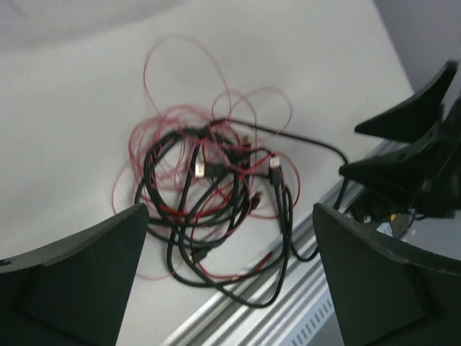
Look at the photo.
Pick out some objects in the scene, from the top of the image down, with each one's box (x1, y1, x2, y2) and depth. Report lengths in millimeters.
- thin red wire: [111, 34, 300, 219], 367 mm
- black cable: [135, 120, 347, 308], 401 mm
- thin red wire: [198, 252, 273, 280], 425 mm

